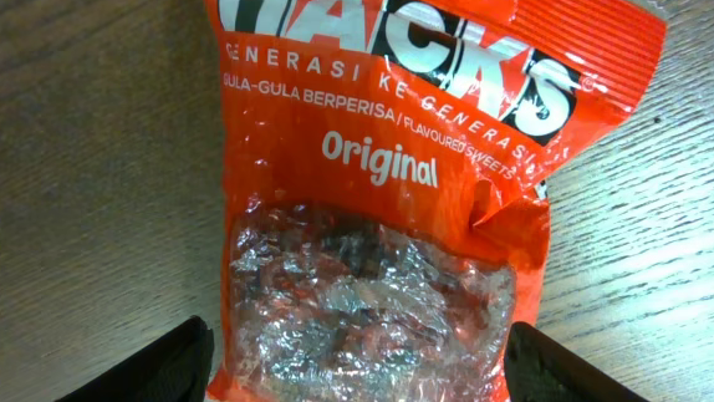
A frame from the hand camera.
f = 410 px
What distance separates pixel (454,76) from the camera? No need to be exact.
87 mm

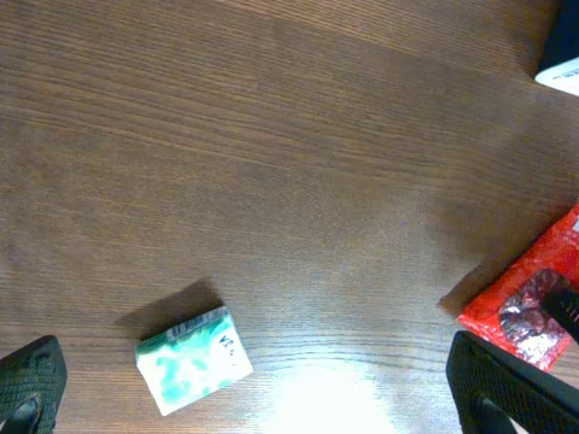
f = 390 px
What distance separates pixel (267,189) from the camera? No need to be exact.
301 mm

